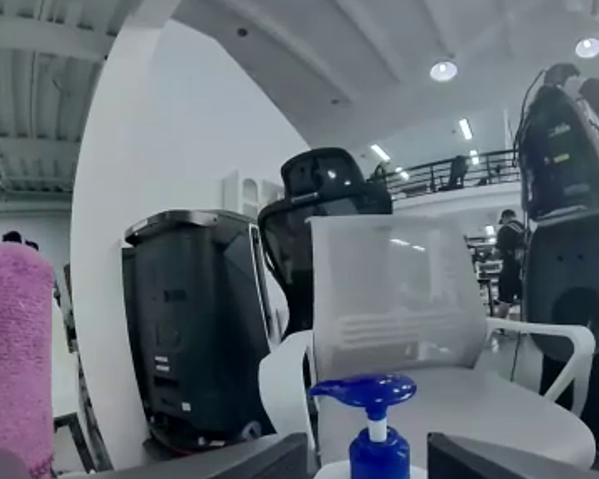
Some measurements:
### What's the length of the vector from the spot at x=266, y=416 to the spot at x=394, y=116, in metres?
6.622

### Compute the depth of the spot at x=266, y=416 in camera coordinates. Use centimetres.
98.7

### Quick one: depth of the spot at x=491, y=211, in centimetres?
454.2

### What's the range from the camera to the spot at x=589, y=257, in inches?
18.0

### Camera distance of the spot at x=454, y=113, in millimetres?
5194

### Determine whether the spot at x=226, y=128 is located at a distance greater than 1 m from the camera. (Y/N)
Y

